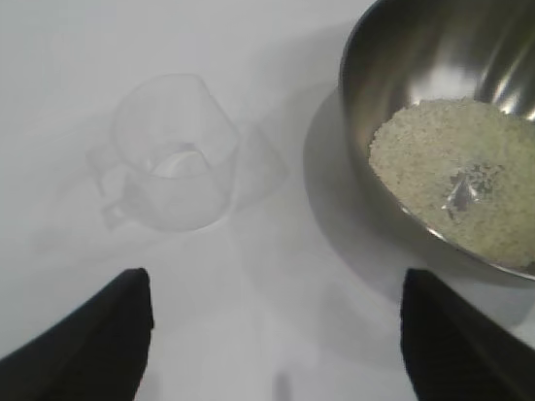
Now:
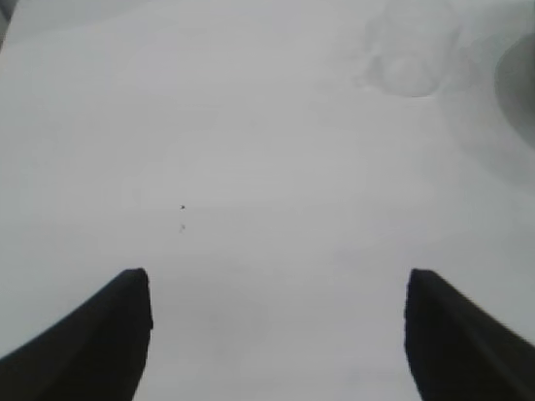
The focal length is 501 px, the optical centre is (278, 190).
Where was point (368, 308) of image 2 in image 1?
out of view
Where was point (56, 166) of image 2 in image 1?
out of view
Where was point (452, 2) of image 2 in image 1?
[232, 44]
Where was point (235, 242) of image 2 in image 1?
out of view
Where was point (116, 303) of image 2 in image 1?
on the gripper
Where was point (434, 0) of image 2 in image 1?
[206, 47]
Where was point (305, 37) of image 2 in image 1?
[13, 146]
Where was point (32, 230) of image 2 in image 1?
out of view
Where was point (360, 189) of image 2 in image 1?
out of view
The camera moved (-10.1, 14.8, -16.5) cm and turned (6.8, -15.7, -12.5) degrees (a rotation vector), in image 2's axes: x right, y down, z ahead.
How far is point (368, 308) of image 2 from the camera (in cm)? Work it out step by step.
Same point in image 1: out of view, so can't triangulate
Estimated depth: about 36.2 cm
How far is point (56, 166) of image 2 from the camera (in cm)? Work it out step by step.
Same point in image 1: out of view, so can't triangulate
Estimated depth: about 44.8 cm
